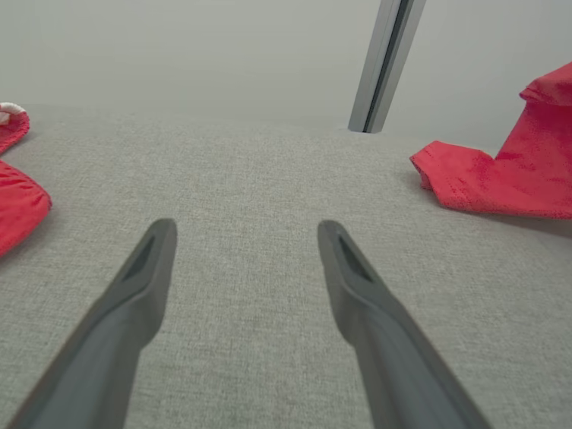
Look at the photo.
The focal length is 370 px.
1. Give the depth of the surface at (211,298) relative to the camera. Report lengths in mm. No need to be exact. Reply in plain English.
The depth is 192 millimetres.
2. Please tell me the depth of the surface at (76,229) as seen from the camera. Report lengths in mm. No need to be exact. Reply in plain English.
The depth is 218 millimetres.
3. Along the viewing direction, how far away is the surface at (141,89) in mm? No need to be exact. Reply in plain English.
I'd say 646 millimetres.
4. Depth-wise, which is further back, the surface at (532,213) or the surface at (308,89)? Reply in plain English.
The surface at (308,89) is farther.
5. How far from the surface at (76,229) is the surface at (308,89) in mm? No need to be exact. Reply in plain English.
Straight line: 516 millimetres.
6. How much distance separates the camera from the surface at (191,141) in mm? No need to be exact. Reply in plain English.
It's roughly 332 millimetres from the lens.
